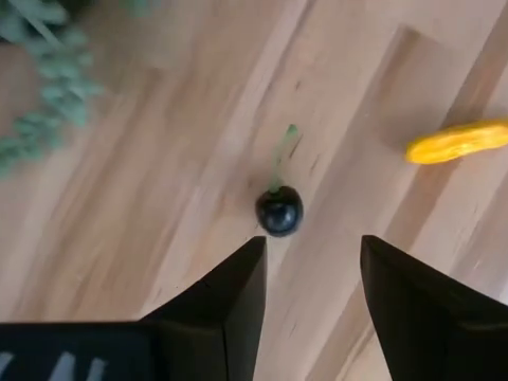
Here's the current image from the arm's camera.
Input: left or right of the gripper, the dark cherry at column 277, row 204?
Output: left
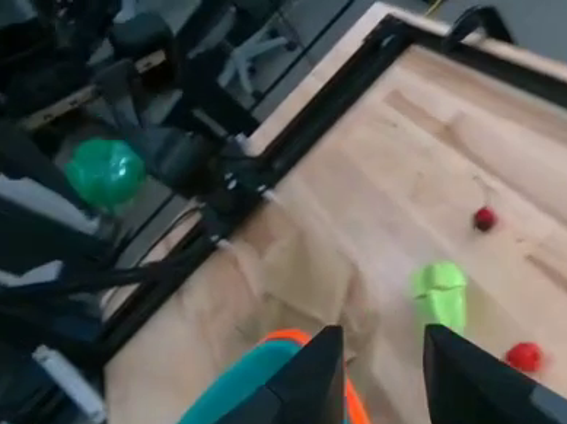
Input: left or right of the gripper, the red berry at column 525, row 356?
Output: right
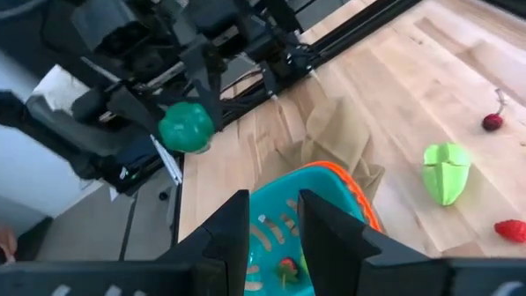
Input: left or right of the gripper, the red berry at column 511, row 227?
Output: right
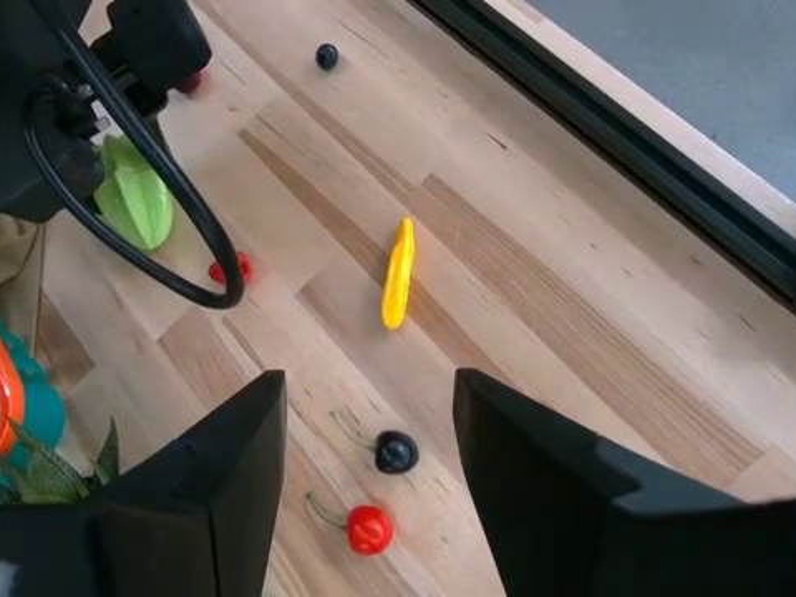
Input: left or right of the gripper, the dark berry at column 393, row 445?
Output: right
